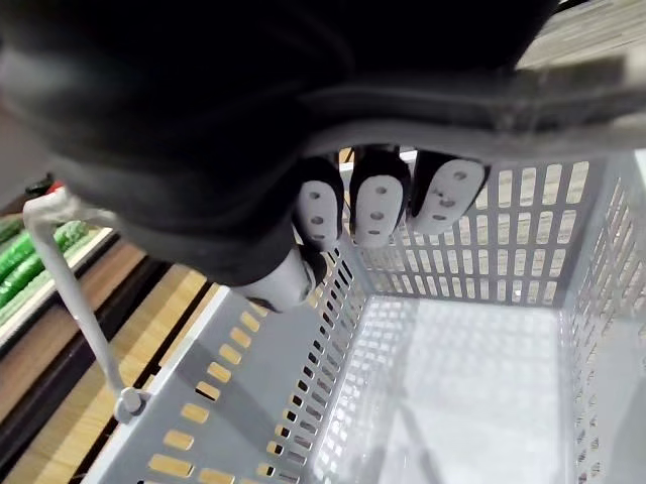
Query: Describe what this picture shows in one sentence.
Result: A black robot hand with pale fingertip pads hovers over an empty grey slotted basket, with wooden slats and something green off to the left.
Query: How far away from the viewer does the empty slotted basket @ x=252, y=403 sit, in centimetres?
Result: 23.0
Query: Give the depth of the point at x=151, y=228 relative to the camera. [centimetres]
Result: 6.2
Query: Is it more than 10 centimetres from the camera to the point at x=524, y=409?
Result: Yes.
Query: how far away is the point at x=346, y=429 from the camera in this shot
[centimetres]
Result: 30.0
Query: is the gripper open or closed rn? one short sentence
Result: It looks open, with a gap between the fingers and the thumb-like digit.
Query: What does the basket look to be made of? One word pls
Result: Plastic
